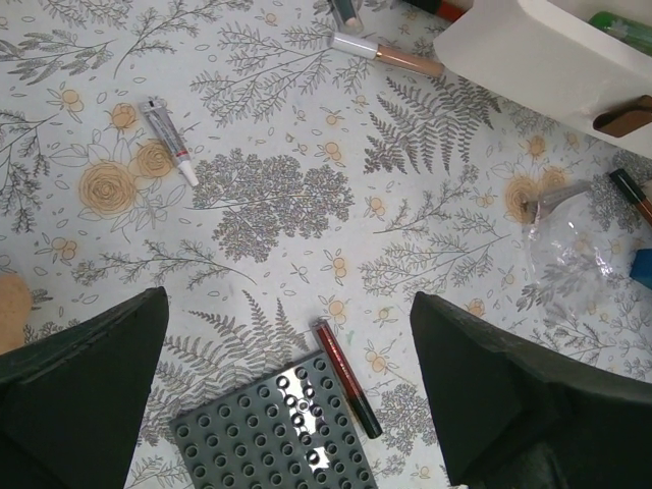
**Question:** how far is the small brown drawer handle in front of gripper along the direction its pointing
[A] 47.1 centimetres
[B] 29.1 centimetres
[C] 18.0 centimetres
**Answer:** C

**Question:** Does the end effector need a leftward or rightward shift to align with the small brown drawer handle?
[A] right
[B] left
**Answer:** A

